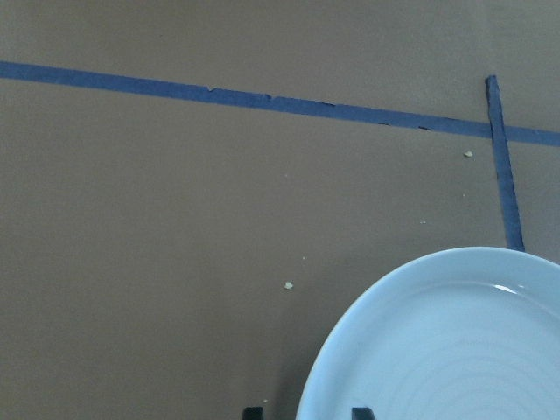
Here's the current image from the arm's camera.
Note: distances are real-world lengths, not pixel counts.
Report the point-to-point distance between the spot at <492, 134> and the spot at <105, 192>.
Answer:
215 mm
Of the two, the spot at <411, 276> and the spot at <360, 187>, which is closest to the camera?
Answer:
The spot at <411, 276>
Between the spot at <156, 191> and the spot at <360, 187>, how far is it?
Answer:
103 mm
What's the distance to the spot at <156, 191> from the camera position?
Answer:
197 mm
Which is the closer of the two, the spot at <492, 134> or the spot at <105, 192>?
Answer:
The spot at <105, 192>
Who is nearer to the camera, the spot at <327, 228> or the spot at <491, 26>?
Answer:
The spot at <327, 228>
How far is the spot at <327, 228> from the spot at <491, 26>?
Answer:
184 mm
